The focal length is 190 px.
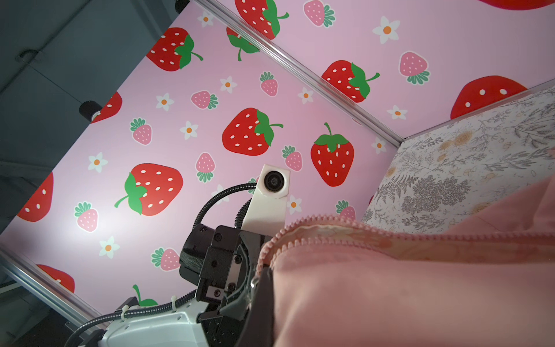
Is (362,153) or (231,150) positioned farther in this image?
(362,153)

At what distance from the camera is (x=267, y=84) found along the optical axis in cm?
74.3

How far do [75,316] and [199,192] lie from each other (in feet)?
1.541

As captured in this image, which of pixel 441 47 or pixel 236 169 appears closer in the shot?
pixel 441 47

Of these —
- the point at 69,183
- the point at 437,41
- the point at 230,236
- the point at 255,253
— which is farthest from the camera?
the point at 69,183

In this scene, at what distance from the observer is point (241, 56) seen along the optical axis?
2.454 feet

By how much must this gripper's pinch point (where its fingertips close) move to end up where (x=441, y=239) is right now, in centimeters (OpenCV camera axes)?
(9.5, -1.4, 1.5)

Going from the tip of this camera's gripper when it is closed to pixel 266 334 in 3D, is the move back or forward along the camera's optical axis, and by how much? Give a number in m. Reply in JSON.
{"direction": "back", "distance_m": 0.035}

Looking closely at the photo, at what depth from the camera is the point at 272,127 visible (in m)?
0.723

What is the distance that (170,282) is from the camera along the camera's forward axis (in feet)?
2.040

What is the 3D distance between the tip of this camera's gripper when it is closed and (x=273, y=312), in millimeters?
25

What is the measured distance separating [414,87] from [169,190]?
0.810 metres

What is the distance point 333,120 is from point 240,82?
37.8 centimetres

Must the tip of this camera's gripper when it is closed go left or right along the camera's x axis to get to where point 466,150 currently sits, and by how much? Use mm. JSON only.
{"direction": "right", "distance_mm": 422}

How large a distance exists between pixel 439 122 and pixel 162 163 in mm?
896

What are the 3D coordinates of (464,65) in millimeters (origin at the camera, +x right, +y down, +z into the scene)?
(426, -219, 433)

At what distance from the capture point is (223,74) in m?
0.732

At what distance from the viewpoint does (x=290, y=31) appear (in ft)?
2.127

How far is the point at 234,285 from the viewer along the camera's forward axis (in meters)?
0.156

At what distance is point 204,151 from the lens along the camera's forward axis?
0.687 m

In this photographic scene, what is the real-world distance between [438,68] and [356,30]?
21.9cm

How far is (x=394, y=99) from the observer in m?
0.615

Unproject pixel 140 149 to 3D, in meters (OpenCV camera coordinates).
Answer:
(-0.460, -0.067, 0.668)

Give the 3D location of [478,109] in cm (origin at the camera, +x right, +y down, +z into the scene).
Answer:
(50.3, -13.8, 47.6)

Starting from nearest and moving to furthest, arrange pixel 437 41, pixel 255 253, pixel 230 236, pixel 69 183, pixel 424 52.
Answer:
pixel 255 253
pixel 230 236
pixel 437 41
pixel 424 52
pixel 69 183

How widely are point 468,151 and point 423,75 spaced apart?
21.5 cm

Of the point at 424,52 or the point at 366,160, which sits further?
the point at 366,160
